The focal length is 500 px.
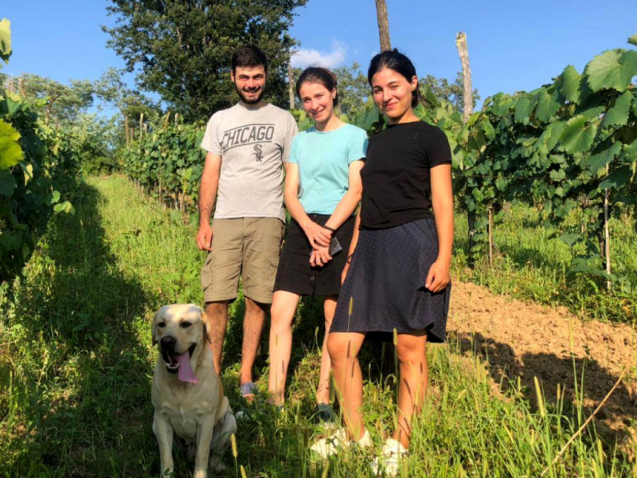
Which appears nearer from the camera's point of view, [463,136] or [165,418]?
[165,418]

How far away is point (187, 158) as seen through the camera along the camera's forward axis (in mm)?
10633

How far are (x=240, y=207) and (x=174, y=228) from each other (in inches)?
223

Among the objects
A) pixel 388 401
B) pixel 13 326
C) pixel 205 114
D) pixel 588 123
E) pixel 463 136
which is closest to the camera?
pixel 588 123

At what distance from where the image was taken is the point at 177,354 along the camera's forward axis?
2.49 m

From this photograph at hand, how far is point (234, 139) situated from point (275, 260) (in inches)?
34.1

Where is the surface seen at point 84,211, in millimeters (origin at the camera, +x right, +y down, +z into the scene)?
(-5288, -622, 11216)

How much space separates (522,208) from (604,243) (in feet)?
23.8

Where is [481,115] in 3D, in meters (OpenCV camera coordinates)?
(1.88, -1.43, 5.83)

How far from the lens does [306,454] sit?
2216mm

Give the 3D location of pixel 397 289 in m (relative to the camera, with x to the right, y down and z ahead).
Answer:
(0.39, 0.25, 2.45)

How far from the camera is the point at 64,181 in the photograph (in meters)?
10.3

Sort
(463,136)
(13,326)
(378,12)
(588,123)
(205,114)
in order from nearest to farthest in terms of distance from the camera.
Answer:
(588,123) → (13,326) → (463,136) → (378,12) → (205,114)

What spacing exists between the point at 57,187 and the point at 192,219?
7.49 ft

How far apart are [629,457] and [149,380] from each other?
2957 mm

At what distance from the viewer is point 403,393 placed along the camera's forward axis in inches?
97.8

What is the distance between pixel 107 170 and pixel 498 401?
3425 centimetres

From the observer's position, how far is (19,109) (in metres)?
4.18

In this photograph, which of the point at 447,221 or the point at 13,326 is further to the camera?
the point at 13,326

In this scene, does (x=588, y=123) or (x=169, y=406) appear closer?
(x=588, y=123)

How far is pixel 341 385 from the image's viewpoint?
2.54 meters

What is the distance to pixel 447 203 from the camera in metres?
2.38

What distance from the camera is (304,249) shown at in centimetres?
318
